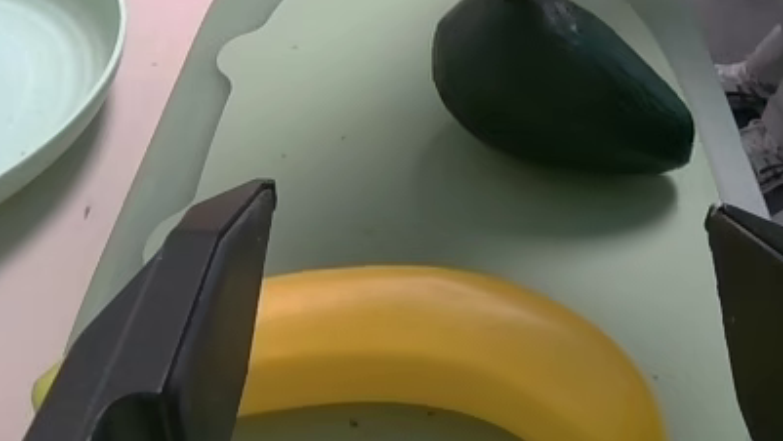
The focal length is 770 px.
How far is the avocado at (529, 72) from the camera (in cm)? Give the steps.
True size: about 10.0 cm
Endpoints: (434, 36), (694, 136)
Size in the image = sqrt((694 - 434)^2 + (136 - 36)^2) = 279 px
Distance = focal length * true size / size in the image = 770 * 10.0 / 279 = 27.6 cm
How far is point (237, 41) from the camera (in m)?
0.337
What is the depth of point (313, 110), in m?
0.307
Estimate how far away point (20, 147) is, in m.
0.277
